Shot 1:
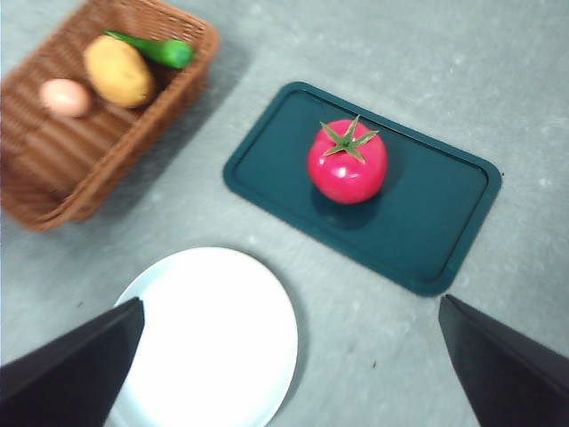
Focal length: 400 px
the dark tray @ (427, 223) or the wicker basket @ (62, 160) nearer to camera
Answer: the dark tray
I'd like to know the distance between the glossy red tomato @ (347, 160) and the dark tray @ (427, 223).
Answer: 111 millimetres
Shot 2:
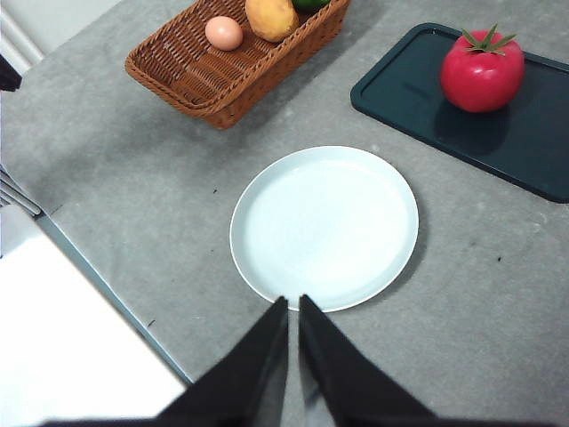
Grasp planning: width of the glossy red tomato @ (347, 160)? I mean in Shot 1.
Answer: 75 millimetres
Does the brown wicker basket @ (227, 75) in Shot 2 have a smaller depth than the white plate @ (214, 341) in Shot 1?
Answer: no
